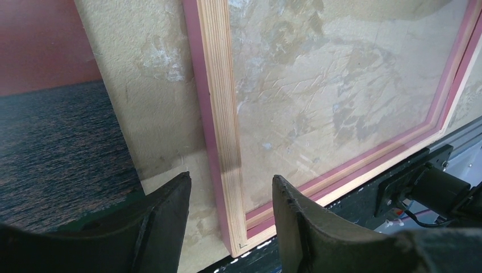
The pane at x=339, y=61 is at a depth of 19.5cm.
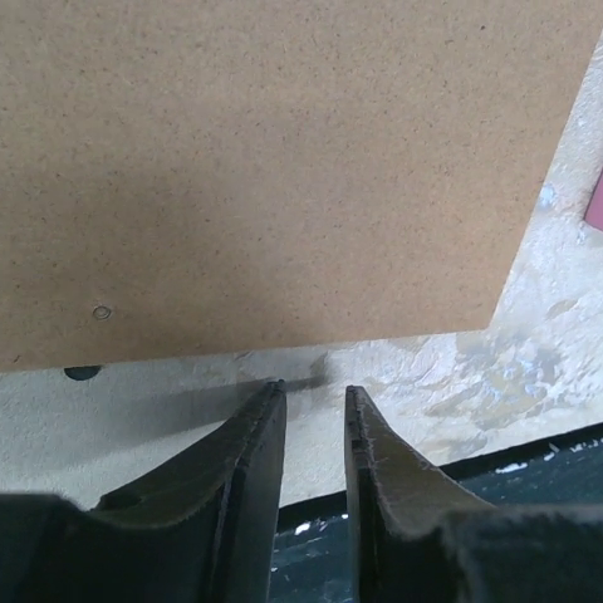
The plain brown backing board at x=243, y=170 is at a depth of 10.7cm.
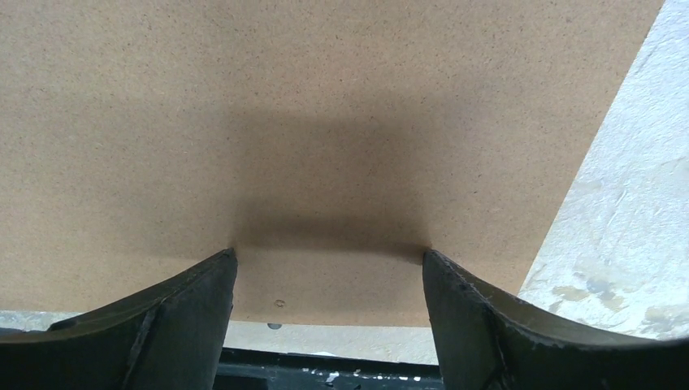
The plain brown backing board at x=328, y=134 is at a depth of 11.6cm.
